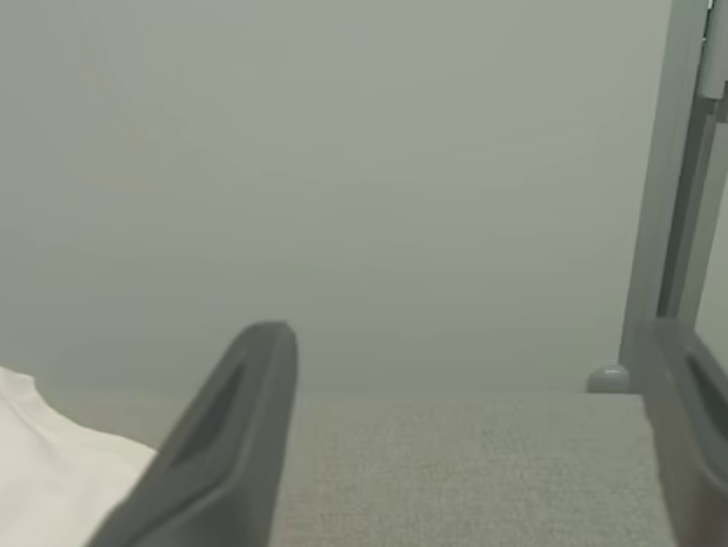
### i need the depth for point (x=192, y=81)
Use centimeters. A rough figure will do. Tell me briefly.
Point (x=192, y=81) appears at a camera distance of 64 cm.

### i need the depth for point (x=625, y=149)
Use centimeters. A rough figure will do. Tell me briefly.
Point (x=625, y=149) appears at a camera distance of 65 cm.

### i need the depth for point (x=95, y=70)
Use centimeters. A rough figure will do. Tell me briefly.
Point (x=95, y=70) appears at a camera distance of 63 cm.

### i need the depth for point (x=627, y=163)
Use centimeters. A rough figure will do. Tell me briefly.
Point (x=627, y=163) appears at a camera distance of 66 cm.

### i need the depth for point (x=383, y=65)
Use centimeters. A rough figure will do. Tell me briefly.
Point (x=383, y=65) appears at a camera distance of 63 cm.

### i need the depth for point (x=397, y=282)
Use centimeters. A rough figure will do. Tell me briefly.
Point (x=397, y=282) appears at a camera distance of 69 cm.

